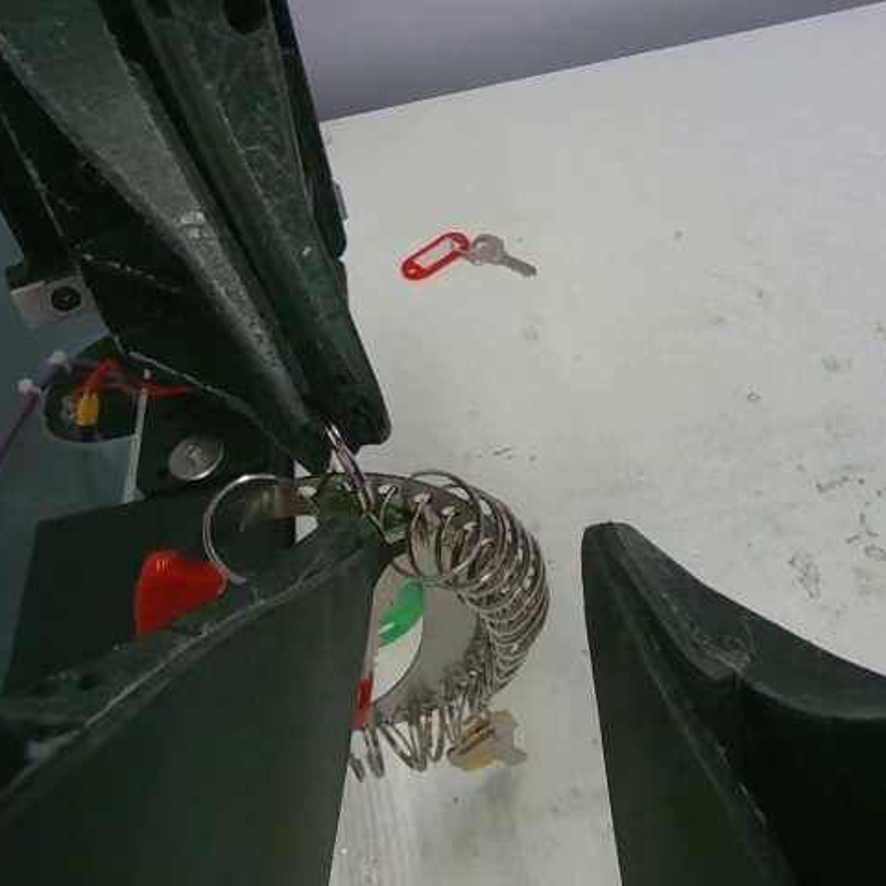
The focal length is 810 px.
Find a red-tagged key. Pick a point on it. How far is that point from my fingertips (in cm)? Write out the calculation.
Where the fingertips would meet: at (474, 540), depth ≈ 14.9 cm
Red-tagged key: at (440, 253), depth ≈ 51.4 cm
Forward = object depth - fingertip depth = 51.4 - 14.9 = 36.5 cm
Right of the fingertips ≈ -2.9 cm
Down from the fingertips ≈ -13.8 cm
Distance = √(forward² + right² + down²) = √(36.5² + (-2.9)² + (-13.8)²) = 39.1 cm
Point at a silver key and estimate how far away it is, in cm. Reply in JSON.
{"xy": [488, 253], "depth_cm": 50.7}
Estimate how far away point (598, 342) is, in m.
0.447
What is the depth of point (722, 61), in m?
0.616
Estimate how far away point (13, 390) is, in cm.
49.1
